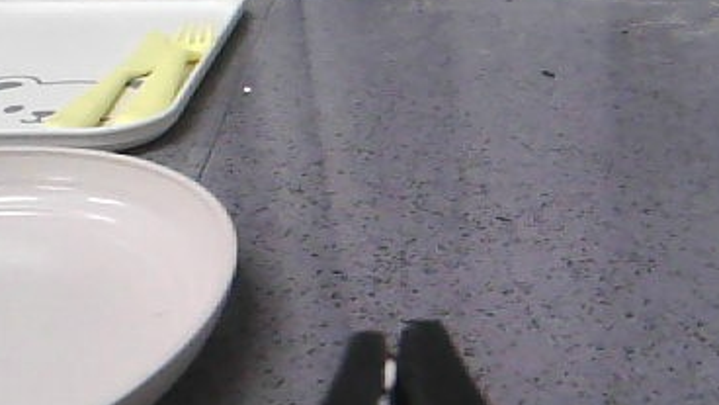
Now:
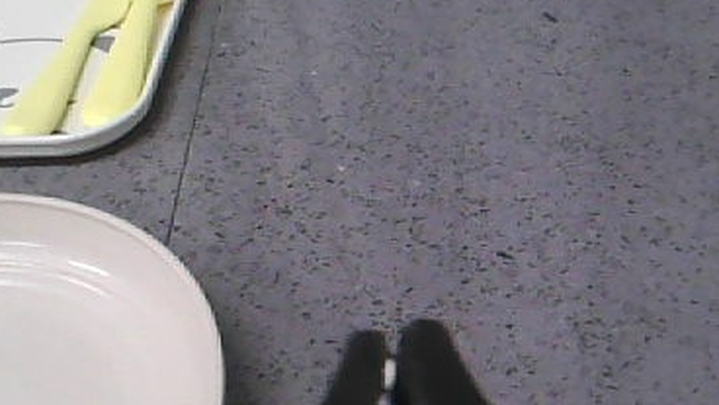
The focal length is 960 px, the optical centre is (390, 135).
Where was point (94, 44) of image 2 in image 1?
[128, 84]
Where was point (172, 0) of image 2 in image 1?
[200, 58]
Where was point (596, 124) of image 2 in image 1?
[590, 138]
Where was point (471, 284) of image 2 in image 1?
[471, 235]
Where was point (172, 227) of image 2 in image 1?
hidden
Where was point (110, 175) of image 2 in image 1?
hidden
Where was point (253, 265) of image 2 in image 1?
[266, 222]
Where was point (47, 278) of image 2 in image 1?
[74, 219]
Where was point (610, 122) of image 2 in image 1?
[603, 137]
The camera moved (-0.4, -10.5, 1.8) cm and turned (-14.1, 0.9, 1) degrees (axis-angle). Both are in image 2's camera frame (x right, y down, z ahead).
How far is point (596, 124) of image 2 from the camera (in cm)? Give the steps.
Match in image 1: (590, 138)
Lens distortion: small
Without the rotation = (590, 138) rotated by (14.1, -0.9, -1) degrees = (578, -106)
Parallax in y = -106 - 124 = -230 px
Pixels from centre = -106 - 135 = -241 px
Depth = (focal length * move down - pixels from centre * move ahead) / parallax = (960 * (-10.5) - (-241) * 1.8) / (-230) = (-10080 - (-433.8)) / (-230) = -9646.2 / (-230) = 41.9 cm
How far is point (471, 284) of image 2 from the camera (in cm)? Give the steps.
Match in image 1: (471, 235)
Lens distortion: small
Without the rotation = (471, 235) rotated by (14.1, -0.9, -1) degrees = (456, -4)
Parallax in y = -4 - 284 = -288 px
Pixels from centre = -4 - 135 = -139 px
Depth = (focal length * move down - pixels from centre * move ahead) / parallax = (960 * (-10.5) - (-139) * 1.8) / (-288) = (-10080 - (-250.2)) / (-288) = -9829.8 / (-288) = 34.1 cm
